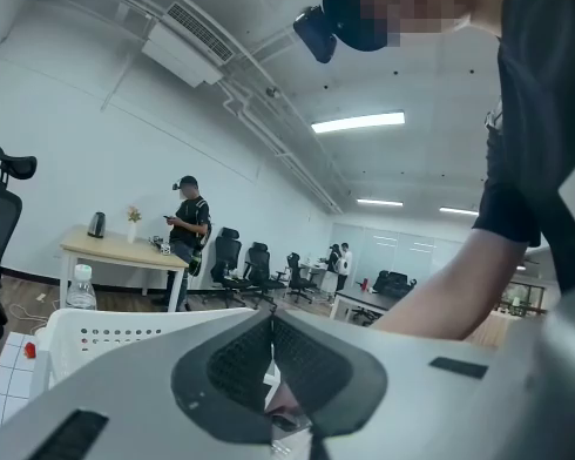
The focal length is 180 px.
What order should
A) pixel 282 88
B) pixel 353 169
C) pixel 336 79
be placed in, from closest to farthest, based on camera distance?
pixel 336 79
pixel 282 88
pixel 353 169

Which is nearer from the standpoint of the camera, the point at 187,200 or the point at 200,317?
the point at 200,317

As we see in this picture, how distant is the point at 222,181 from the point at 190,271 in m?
1.510

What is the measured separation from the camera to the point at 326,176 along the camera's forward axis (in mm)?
5163

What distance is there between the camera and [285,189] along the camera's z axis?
13.558ft

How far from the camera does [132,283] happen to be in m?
1.681

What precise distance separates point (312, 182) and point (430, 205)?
12.737 ft

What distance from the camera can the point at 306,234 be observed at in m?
5.310

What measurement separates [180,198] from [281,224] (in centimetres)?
243.1

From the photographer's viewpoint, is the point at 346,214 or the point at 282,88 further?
the point at 346,214

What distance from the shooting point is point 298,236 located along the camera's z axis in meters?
4.919

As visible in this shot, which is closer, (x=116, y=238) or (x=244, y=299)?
(x=116, y=238)

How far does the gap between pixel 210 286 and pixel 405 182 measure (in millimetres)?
5691

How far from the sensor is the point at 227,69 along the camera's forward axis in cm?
171.5

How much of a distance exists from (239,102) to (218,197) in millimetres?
1510

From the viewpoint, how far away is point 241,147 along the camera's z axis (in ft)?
9.505

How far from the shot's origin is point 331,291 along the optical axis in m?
4.762

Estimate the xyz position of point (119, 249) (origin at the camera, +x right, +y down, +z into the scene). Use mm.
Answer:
(-1306, 162, 1030)

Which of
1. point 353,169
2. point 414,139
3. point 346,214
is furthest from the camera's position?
point 346,214

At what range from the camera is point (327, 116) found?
3060 millimetres

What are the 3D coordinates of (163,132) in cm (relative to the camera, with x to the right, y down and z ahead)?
(-155.9, -127.1, 176.6)

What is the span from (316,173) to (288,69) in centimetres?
278.8

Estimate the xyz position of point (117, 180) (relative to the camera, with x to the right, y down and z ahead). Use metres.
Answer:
(-1.893, -0.565, 1.434)
